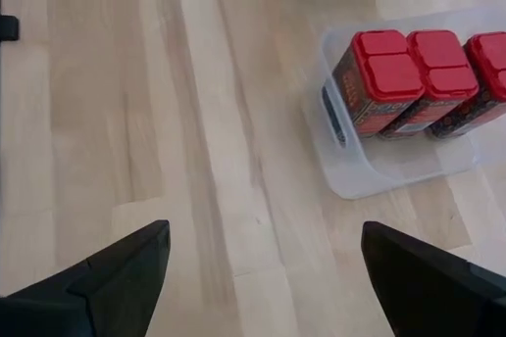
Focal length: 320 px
Prompt: Robot self-check: advance 3.2 inches in gripper direction; still short of the red spice box near 375,73? Yes or no?
Response: Yes.

Prompt: What's the end-effector-frame vertical offset between the gripper's line and the red spice box near 375,73, in inches?
Response: The red spice box near 375,73 is 1.7 inches up.

Prompt: left or right to line up w/ the red spice box near 375,73?
Response: Right.

